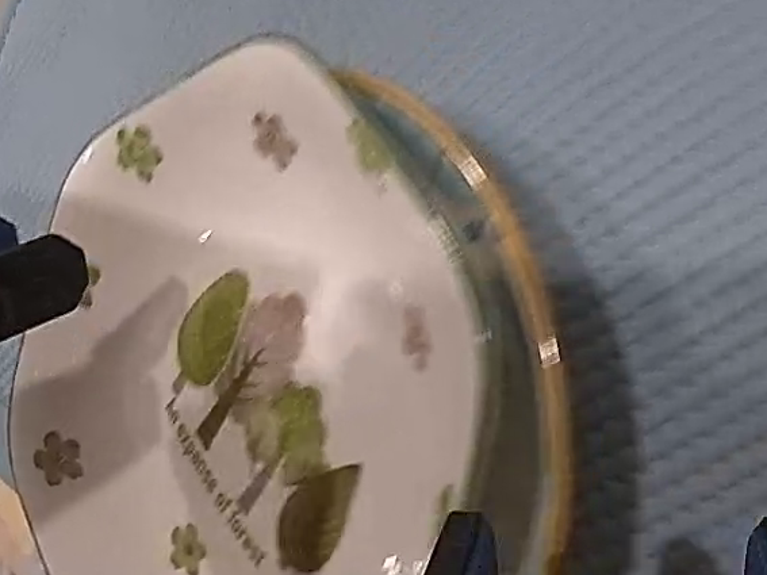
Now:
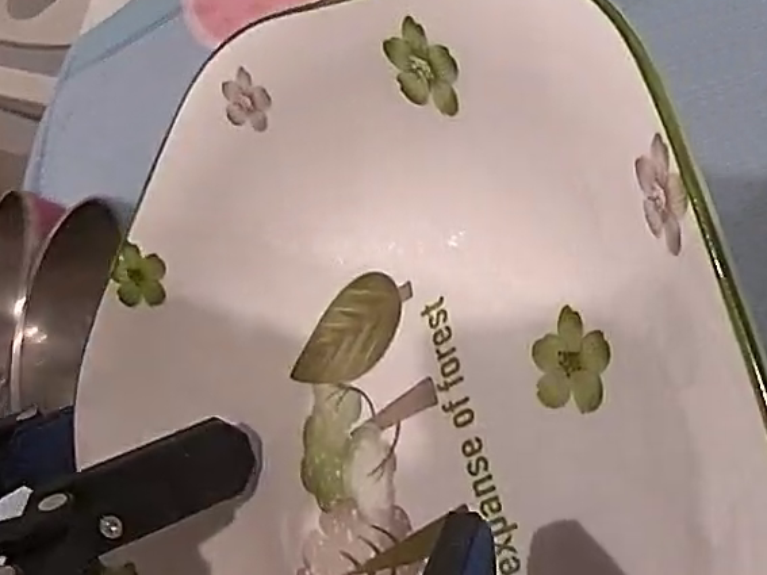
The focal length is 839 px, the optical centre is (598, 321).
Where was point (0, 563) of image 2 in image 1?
moved
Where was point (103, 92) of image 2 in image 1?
out of view
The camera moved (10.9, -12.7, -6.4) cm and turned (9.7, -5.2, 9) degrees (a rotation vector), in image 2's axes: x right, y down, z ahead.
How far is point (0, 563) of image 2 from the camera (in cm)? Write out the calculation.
In image 1: it moved, so can't triangulate
Depth ≈ 12.6 cm
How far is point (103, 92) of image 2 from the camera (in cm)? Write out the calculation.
In image 1: out of view, so can't triangulate
Depth ≈ 42.5 cm
